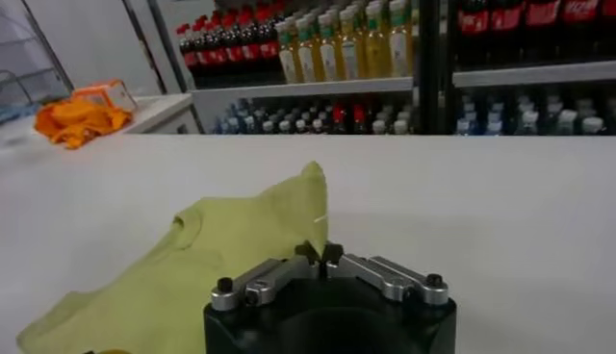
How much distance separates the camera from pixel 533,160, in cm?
around 37.4 cm
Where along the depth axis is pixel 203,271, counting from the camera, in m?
around 0.320 m
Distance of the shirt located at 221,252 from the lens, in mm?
around 341 mm
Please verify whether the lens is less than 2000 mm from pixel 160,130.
yes
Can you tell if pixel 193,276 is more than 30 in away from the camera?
no
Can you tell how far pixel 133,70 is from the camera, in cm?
around 219.2 cm
